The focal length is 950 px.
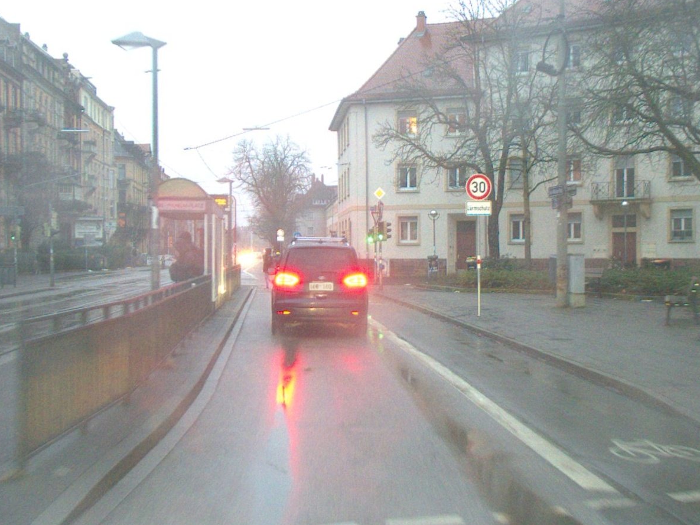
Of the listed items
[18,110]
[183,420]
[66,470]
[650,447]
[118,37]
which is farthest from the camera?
[18,110]

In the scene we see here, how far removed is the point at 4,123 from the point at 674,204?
53103mm

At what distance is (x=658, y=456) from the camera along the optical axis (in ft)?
25.1

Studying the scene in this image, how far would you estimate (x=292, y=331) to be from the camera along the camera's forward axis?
1717cm

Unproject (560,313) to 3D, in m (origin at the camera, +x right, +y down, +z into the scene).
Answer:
(4.93, 1.13, 22.15)

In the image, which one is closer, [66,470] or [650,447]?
[66,470]

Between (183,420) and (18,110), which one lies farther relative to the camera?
(18,110)

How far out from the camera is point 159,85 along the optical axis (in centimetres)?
1216

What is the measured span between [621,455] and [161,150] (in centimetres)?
701

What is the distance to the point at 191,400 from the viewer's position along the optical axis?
965cm

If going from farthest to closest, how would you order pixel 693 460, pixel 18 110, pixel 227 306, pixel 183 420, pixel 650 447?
pixel 18 110, pixel 227 306, pixel 183 420, pixel 650 447, pixel 693 460

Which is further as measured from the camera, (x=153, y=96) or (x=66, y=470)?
(x=153, y=96)

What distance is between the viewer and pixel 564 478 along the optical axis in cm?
676

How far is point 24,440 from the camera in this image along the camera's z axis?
6.16 metres

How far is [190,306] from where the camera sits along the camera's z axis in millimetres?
15200

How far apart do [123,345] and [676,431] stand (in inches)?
200

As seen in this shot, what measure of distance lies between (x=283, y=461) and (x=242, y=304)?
19399 mm

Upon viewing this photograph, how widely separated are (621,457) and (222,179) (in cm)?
2918

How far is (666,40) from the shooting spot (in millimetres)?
19743

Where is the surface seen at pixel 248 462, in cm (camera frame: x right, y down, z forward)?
(-78, 147, 737)

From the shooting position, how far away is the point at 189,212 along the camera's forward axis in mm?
22594

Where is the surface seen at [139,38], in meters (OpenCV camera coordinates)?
(-2.65, -2.69, 12.09)

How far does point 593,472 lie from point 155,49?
7804 mm
